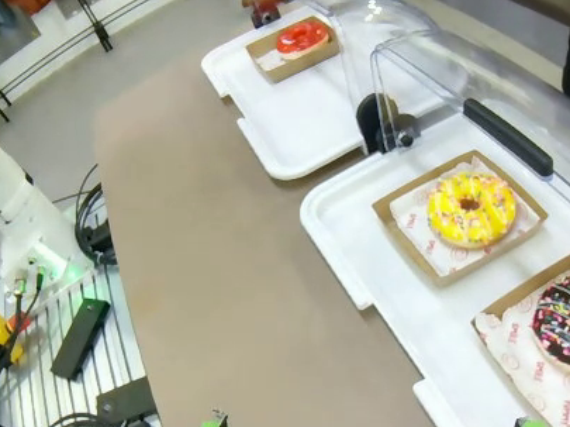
- If you removed whichever of the red donut @ (296, 40) or the yellow sprinkled donut @ (472, 209) is further right in the image, which would remain?
- The red donut
- If you pan a magnifier downward starting at the photo's top edge, which of the yellow sprinkled donut @ (472, 209) or the red donut @ (296, 40) does it pass over first?
- The red donut
- Always grabbing the leftmost remaining item in view, which of the yellow sprinkled donut @ (472, 209) or the red donut @ (296, 40) gets picked second?
- The yellow sprinkled donut
- If the robot grabbed at the view's centre and missed the white tray @ (465, 395), which way should the next attempt move, left or right?
- Right
- Hit the white tray @ (465, 395) from its right side, as seen in the image: would it move toward the picture's middle?
- Yes
